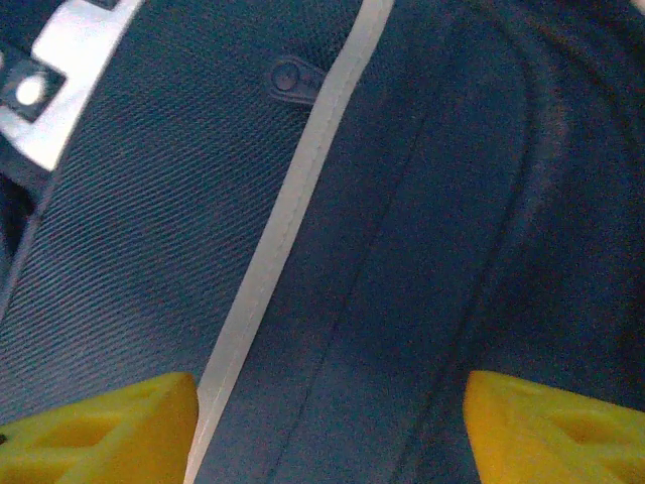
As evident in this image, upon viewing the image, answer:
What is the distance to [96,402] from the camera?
7.4cm

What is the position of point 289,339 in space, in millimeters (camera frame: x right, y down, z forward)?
(-9, 25, 105)

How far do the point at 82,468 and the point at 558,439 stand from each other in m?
0.07

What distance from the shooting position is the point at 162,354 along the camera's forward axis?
0.11 m

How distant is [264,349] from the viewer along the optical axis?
0.348 feet

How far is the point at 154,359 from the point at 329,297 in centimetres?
5.5

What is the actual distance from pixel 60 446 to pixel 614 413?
0.10 meters

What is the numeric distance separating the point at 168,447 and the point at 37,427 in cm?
2.3

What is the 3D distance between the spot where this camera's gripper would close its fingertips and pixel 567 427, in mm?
48

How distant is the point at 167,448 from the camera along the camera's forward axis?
0.257ft

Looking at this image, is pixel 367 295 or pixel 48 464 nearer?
pixel 48 464

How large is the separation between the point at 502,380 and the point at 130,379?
0.10 metres

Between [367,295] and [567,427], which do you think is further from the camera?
[367,295]

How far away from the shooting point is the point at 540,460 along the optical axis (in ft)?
0.20

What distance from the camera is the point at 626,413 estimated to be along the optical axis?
0.222ft

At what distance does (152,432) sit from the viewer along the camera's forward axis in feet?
0.24

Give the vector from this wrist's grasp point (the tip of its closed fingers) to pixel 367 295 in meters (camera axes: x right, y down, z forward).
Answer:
(0.010, -0.022, 0.009)

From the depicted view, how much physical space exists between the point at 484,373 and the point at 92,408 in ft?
0.26

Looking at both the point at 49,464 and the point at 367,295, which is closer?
the point at 49,464

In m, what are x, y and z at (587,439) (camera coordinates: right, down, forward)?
(0.047, 0.035, 0.070)

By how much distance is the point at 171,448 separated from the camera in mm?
80

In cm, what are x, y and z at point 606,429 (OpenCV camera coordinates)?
(4.8, 3.1, 6.7)

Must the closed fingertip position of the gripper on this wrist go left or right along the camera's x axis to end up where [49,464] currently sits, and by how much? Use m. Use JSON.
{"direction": "left", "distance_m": 0.042}

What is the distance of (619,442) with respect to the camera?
0.06 m
